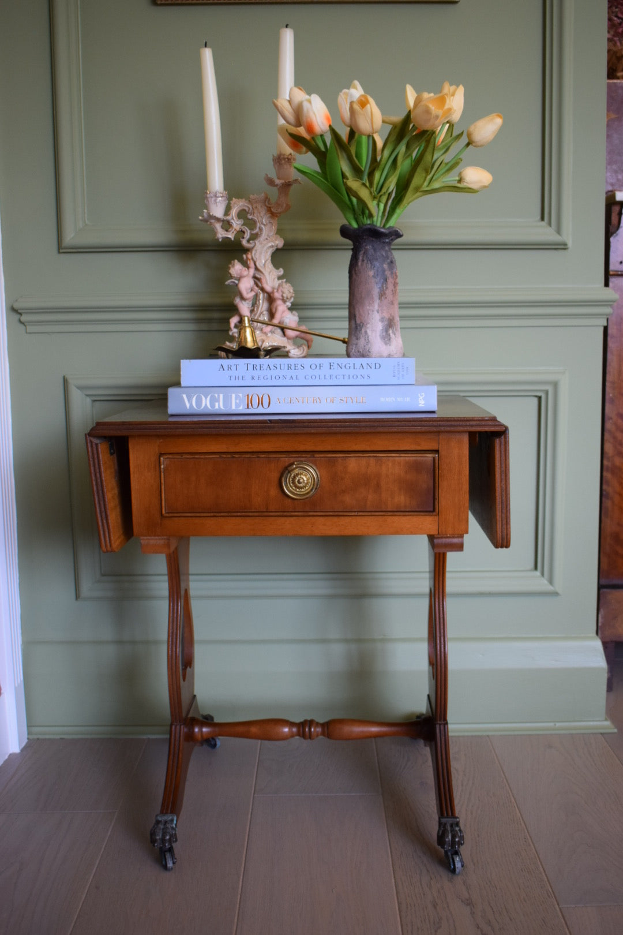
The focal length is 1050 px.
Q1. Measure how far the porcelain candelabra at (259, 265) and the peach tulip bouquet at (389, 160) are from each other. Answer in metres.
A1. 0.23

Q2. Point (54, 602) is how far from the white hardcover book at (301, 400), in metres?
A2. 0.57

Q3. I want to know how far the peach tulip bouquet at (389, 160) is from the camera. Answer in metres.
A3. 1.21

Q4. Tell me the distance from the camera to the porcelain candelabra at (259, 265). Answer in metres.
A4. 1.34

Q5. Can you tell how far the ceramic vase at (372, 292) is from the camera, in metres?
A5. 1.23

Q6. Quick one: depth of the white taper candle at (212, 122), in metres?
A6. 1.29

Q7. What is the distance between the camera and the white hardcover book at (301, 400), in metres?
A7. 1.17

